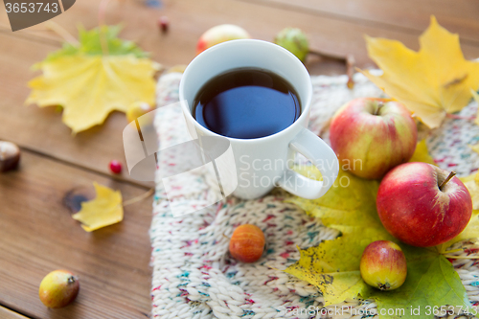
- the red apple at (423, 204) camera depth: 285 mm
- the red apple at (423, 204) to the green maple leaf at (357, 237) straight line: 50 mm
- the red apple at (423, 204) grasp width: 60 mm
